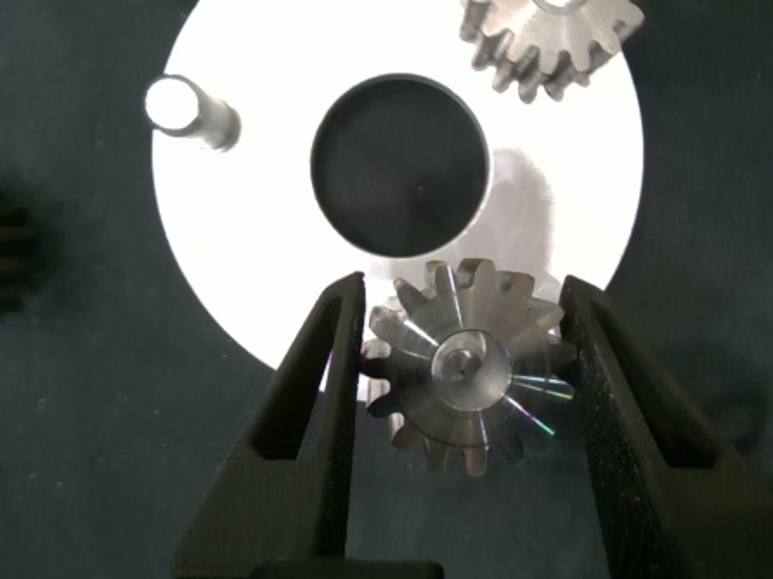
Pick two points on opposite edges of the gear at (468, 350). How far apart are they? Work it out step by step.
Actual size ≈ 3.7 cm
Edges: (460, 450), (477, 260)
Apparent size = √((477 − 460)² + (450 − 260)²) = 191 px
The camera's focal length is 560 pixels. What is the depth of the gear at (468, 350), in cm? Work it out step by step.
Depth = focal length × actual size / apparent size = 560 × 3.7 / 191 = 10.8 cm
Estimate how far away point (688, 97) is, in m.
0.163
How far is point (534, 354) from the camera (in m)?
0.108
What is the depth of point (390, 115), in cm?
16.0
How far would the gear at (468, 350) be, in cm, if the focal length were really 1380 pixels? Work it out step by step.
Depth = focal length × actual size / apparent size = 1380 × 3.7 / 191 = 26.7 cm
